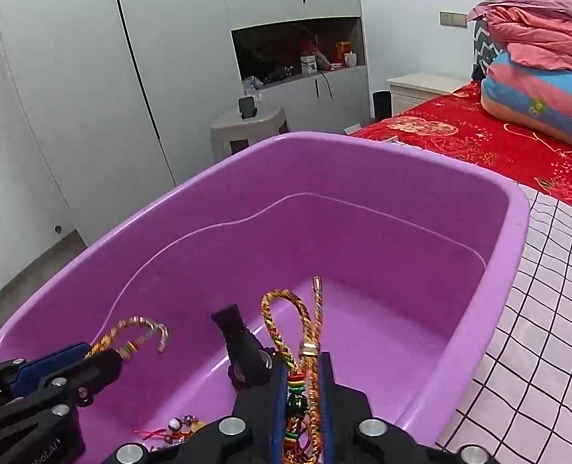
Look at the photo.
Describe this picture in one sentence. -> A wrist or gripper camera looks into a purple plastic basin with colorful braided cords and black gripper parts in front, in a room with pale cabinets and a bed with a red patterned cover.
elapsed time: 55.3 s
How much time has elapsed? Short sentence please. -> 55.3 s have elapsed.
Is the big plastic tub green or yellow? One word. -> Purple
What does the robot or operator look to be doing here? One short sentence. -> It seems to be handling braided cords in or over a container.
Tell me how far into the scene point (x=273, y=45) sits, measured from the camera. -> 1923 mm.
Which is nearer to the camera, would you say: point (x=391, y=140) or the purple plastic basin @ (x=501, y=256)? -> The purple plastic basin @ (x=501, y=256).
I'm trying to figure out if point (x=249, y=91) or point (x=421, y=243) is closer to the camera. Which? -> Point (x=421, y=243).
